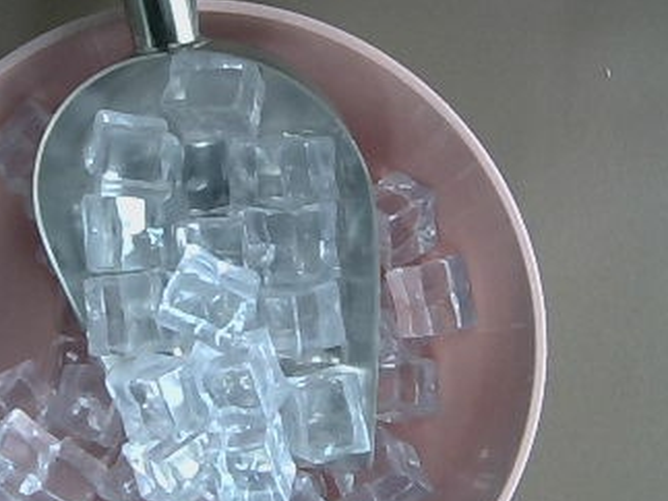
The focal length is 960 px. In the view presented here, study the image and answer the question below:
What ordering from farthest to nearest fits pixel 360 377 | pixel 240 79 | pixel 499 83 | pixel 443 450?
pixel 499 83 > pixel 443 450 > pixel 360 377 > pixel 240 79

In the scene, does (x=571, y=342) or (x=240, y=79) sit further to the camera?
(x=571, y=342)

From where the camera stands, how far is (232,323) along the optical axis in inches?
10.83

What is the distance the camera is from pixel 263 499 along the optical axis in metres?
0.28

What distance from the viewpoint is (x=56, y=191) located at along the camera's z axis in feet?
0.90

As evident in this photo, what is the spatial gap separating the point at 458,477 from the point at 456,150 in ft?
0.34

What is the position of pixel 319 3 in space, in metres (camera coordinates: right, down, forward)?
(-0.006, -0.094, 0.362)

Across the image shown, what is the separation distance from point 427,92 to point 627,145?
13.6 cm

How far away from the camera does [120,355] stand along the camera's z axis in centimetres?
28.2

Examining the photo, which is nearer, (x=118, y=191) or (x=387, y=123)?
(x=118, y=191)

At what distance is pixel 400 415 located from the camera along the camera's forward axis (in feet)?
1.10

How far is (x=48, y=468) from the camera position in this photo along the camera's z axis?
0.31 m

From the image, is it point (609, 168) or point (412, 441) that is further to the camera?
point (609, 168)

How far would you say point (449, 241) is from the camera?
1.045 feet

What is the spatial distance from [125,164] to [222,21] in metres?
0.05

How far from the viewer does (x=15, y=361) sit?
13.29 inches

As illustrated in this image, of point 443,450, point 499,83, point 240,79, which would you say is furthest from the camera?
point 499,83

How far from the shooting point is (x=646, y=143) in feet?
1.23

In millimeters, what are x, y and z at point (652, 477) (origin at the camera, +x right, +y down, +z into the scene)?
(123, 88, 386)

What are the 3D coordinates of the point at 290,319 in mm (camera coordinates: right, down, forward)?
(-13, 20, 280)

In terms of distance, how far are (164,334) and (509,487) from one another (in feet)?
0.36

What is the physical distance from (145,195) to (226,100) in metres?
0.04

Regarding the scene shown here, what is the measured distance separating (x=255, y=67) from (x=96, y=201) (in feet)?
0.21
